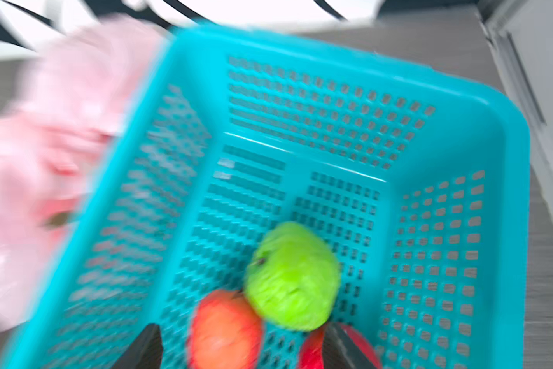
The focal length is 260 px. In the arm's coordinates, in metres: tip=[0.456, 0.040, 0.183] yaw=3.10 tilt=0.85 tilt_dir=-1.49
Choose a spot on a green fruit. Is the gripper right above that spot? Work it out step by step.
Green fruit: at (292, 277)
Spot straight below the gripper: (271, 316)
Error right in the picture ≈ 0.017 m
Error up in the picture ≈ 0.025 m
Picture right, in the arm's axes = (cos(yaw), sin(yaw)) = (cos(3.10), sin(3.10)) = (-0.999, 0.042)
Picture up, in the arm's axes = (-sin(yaw), cos(yaw)) = (-0.042, -0.999)
Move = error right × picture right + error up × picture up = 0.017 × (-0.999, 0.042) + 0.025 × (-0.042, -0.999) = (-0.018, -0.024) m
Target = tip + move = (0.456, 0.040) + (-0.018, -0.024) = (0.438, 0.016) m
Length of the move = √((-0.018)² + (-0.024)²) = 0.030 m
Lined up (within 0.02 m)? 0.030 ≥ 0.02, so no
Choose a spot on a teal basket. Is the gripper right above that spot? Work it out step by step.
Teal basket: at (279, 128)
Spot straight below the gripper: (271, 316)
Error right in the picture ≈ 0.009 m
Error up in the picture ≈ 0.170 m
Picture right, in the arm's axes = (cos(yaw), sin(yaw)) = (cos(3.10), sin(3.10)) = (-0.999, 0.042)
Picture up, in the arm's axes = (-sin(yaw), cos(yaw)) = (-0.042, -0.999)
Move = error right × picture right + error up × picture up = 0.009 × (-0.999, 0.042) + 0.170 × (-0.042, -0.999) = (-0.016, -0.169) m
Target = tip + move = (0.456, 0.040) + (-0.016, -0.169) = (0.440, -0.129) m
Length of the move = √((-0.016)² + (-0.169)²) = 0.170 m
Lined up (within 0.02 m)? 0.170 ≥ 0.02, so no
